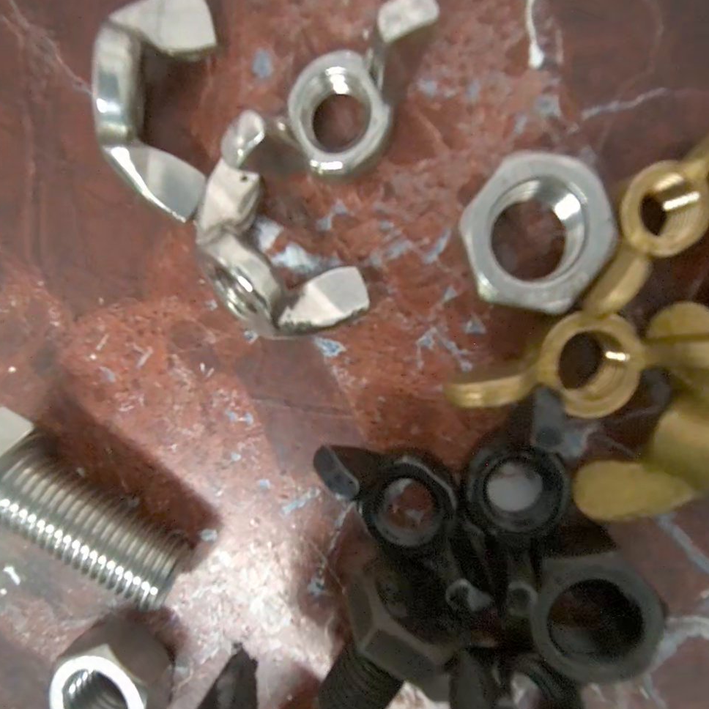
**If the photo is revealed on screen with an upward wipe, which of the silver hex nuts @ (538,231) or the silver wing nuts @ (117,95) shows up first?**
The silver hex nuts

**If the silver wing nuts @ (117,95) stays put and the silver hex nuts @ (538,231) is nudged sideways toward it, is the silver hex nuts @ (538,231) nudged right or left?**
Left

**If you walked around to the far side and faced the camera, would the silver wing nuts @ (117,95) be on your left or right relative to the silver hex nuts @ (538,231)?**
Right

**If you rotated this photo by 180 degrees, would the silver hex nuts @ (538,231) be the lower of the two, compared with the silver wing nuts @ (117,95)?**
No

